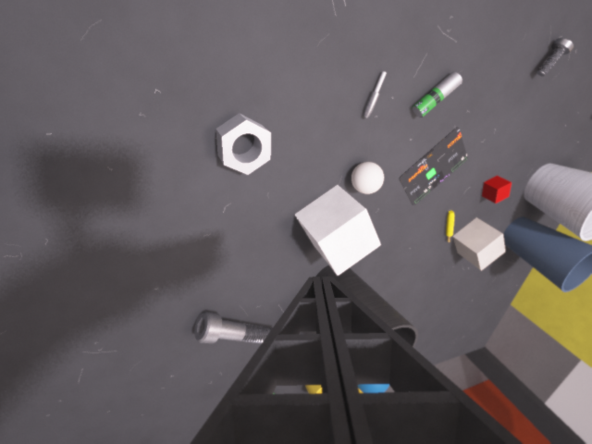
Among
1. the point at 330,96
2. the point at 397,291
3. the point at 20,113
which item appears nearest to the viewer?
the point at 20,113

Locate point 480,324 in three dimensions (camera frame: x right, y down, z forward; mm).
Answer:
(369, 205, 686)

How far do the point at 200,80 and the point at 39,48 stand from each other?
9.4cm

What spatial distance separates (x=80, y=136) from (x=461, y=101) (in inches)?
13.87

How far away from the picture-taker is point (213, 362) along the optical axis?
413mm

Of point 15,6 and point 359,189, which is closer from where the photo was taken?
point 15,6

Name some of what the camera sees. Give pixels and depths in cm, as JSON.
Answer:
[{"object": "plug", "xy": [374, 97], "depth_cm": 30.7}, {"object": "battery", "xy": [437, 94], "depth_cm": 32.7}, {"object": "nut", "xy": [252, 154], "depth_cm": 28.4}, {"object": "bolt", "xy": [227, 329], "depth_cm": 36.1}, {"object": "block", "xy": [339, 228], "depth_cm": 30.8}, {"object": "ball", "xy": [367, 178], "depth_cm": 32.6}]

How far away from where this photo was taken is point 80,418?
37.1cm

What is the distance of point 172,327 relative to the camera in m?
0.358

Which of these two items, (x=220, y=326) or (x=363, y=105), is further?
(x=220, y=326)

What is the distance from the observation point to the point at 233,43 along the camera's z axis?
0.803ft

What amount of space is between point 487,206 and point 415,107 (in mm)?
232

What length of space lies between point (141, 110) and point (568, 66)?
46.9cm

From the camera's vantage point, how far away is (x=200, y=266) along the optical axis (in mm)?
333

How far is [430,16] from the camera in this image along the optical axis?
29.7 cm

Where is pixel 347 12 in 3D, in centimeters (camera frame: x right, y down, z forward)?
(4.0, -16.3, 26.6)

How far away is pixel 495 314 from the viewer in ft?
2.264

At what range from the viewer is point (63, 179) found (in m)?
0.245
